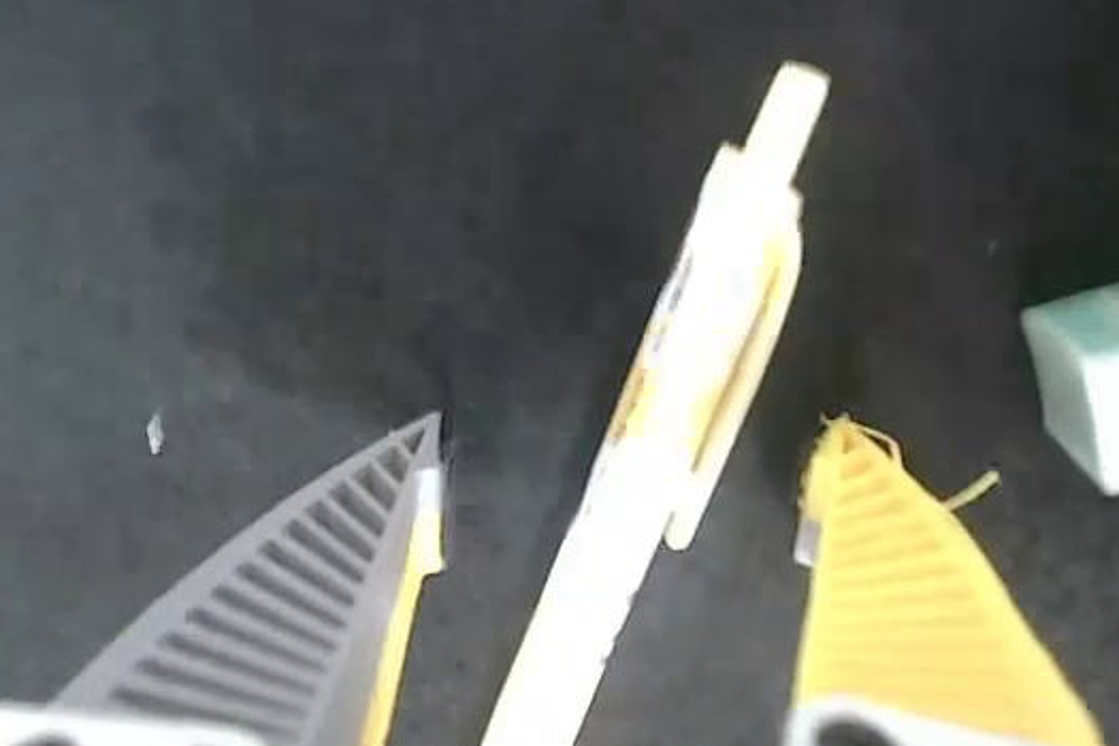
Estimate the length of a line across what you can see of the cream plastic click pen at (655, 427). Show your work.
Real size ≈ 1.6 cm
Opposite edges: (614, 411), (727, 456)
Apparent size = √((727 − 614)² + (456 − 411)²) = 122 px
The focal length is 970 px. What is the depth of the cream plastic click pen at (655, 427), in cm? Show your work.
Distance from the camera = focal length × real size ÷ apparent size = 970 × 1.6 ÷ 122 = 12.7 cm
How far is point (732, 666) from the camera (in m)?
0.137
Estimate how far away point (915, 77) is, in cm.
10.8
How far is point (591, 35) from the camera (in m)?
0.111
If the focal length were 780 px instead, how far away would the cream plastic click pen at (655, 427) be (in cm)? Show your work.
Distance from the camera = focal length × real size ÷ apparent size = 780 × 1.6 ÷ 122 = 10.2 cm
